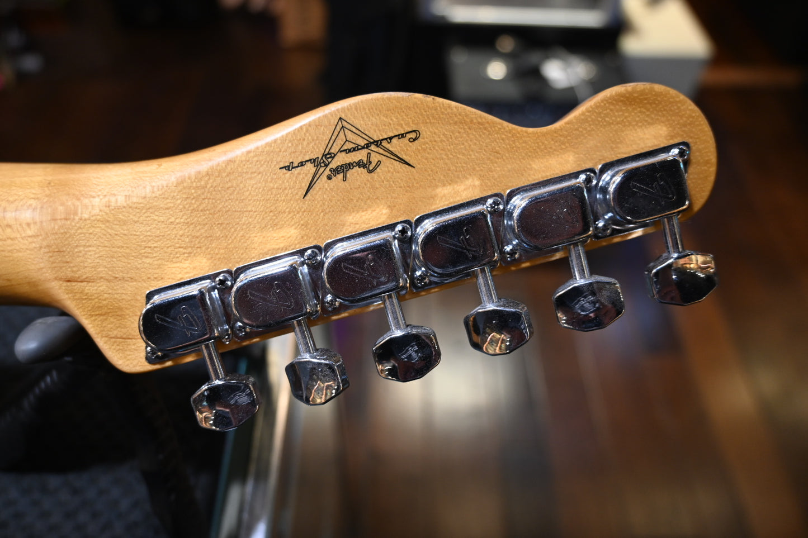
| the spot at pixel (585, 136) z-depth | 216 millimetres. |
| the fender custom shop logo decal camera range | 212 millimetres. |
| the fender custom shop logo decal at pixel (351, 153) / the spot at pixel (585, 136) distance | 62 millimetres. |
| less depth (the spot at pixel (149, 457) vs the spot at pixel (624, 195)) | The spot at pixel (624, 195). |
| the chrome tuning machine at pixel (646, 205) depth (from camera) | 212 millimetres. |
